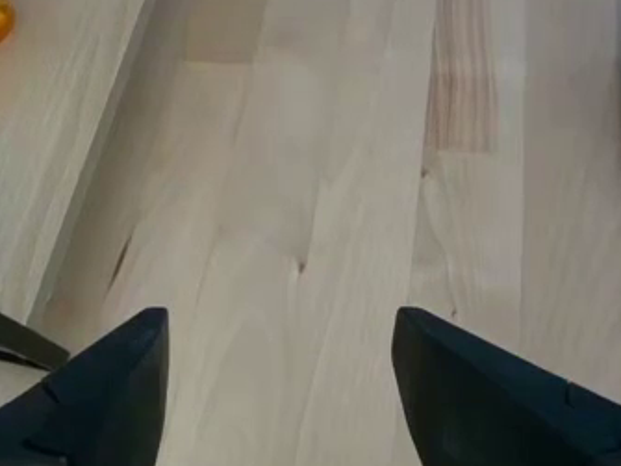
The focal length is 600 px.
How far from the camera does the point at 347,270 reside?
28.5 cm

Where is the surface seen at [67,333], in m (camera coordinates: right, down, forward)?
(-0.116, 0.048, 0.272)

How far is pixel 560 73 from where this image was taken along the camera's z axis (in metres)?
0.329

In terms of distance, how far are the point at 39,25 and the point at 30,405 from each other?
27.8cm

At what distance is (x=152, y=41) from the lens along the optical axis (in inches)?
13.49

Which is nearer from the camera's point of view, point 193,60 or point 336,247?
point 336,247

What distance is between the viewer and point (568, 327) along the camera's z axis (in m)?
0.274

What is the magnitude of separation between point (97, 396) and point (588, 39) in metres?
0.339

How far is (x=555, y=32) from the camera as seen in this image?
1.113 ft

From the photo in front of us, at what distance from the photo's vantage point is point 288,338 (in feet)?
0.890

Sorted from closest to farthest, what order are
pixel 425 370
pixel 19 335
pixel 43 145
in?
pixel 425 370, pixel 19 335, pixel 43 145

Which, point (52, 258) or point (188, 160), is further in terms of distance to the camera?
point (188, 160)

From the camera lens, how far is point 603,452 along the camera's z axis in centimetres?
6.2

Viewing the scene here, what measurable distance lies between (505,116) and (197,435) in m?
0.216

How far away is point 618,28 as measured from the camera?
0.340m

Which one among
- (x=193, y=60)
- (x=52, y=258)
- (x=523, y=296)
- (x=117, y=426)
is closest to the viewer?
(x=117, y=426)

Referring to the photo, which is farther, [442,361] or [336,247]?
[336,247]

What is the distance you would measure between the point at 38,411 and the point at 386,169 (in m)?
0.256

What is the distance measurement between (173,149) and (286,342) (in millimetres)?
120

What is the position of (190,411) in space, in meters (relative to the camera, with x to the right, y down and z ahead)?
(-0.053, 0.078, 0.258)

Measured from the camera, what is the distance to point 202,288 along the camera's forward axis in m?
0.281

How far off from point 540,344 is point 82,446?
0.244 m

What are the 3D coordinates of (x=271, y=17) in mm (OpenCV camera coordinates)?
(-23, -124, 347)
